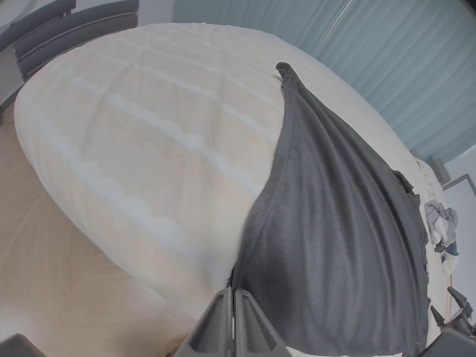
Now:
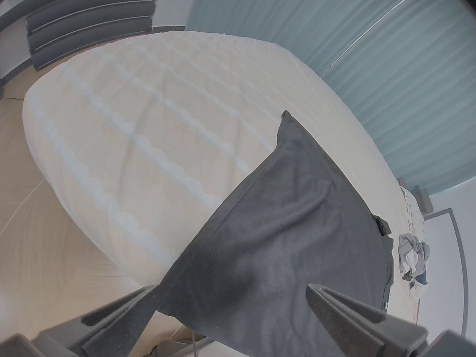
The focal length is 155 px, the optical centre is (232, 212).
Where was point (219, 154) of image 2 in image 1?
[201, 100]
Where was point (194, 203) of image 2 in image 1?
[168, 143]
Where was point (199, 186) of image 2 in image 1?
[175, 127]
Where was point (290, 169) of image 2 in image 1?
[291, 114]
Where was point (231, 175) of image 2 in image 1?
[216, 117]
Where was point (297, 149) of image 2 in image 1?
[295, 99]
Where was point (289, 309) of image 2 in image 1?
[320, 283]
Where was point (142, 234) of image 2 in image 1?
[102, 182]
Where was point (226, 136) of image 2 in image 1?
[208, 87]
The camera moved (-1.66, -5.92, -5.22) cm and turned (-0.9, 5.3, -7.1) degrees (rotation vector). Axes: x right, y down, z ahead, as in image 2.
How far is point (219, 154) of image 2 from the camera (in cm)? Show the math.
Match in image 1: (201, 100)
Lens distortion: too large to triangulate
Depth: about 20.0 cm
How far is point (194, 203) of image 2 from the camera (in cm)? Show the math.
Match in image 1: (168, 143)
Lens distortion: too large to triangulate
Depth: about 16.8 cm
